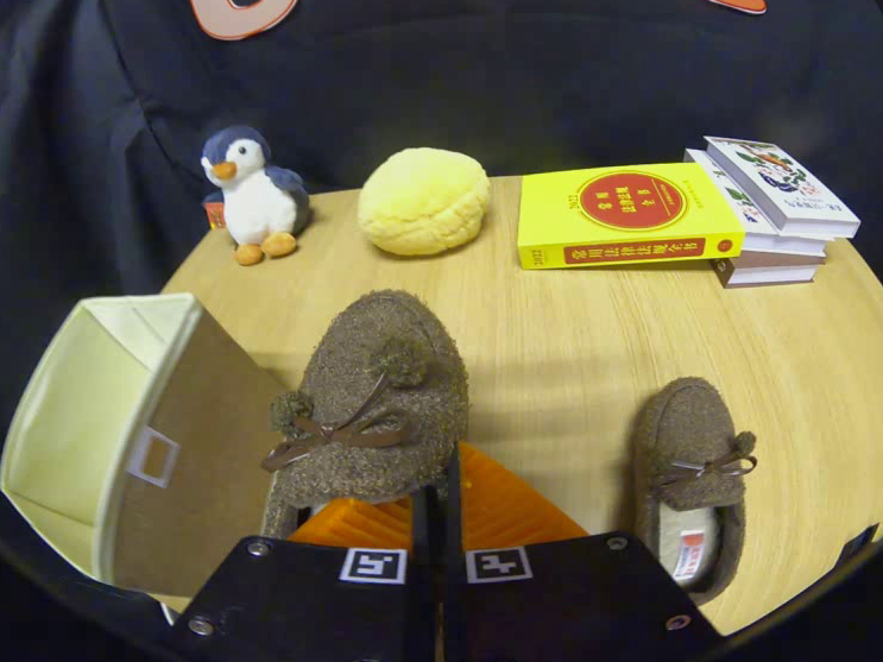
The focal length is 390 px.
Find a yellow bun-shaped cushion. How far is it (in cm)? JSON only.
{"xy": [424, 202], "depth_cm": 43.3}
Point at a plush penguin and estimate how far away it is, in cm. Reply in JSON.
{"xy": [250, 190], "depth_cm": 50.4}
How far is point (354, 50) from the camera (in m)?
0.549
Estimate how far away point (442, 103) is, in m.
0.605
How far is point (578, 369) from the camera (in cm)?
33.2
